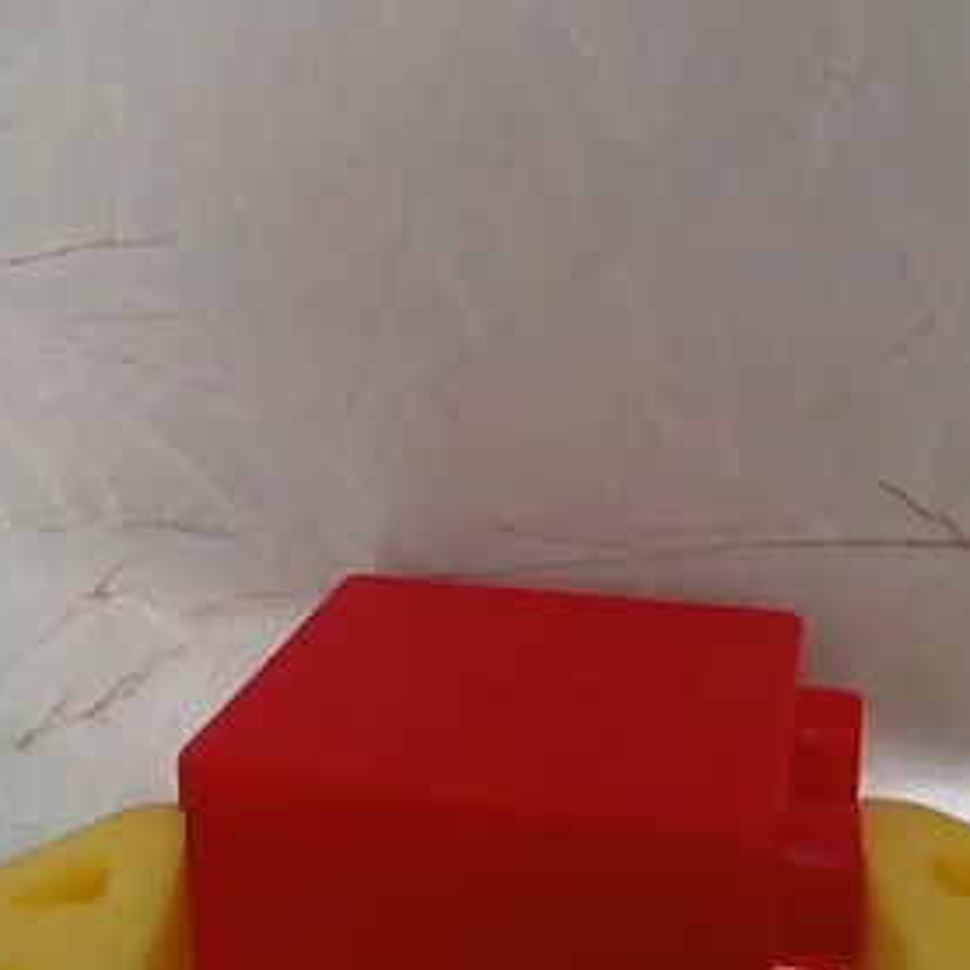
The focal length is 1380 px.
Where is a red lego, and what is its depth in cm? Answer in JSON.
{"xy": [527, 870], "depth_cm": 8.2}
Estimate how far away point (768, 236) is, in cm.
10.7
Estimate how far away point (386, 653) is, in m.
0.101
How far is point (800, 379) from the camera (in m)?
0.108
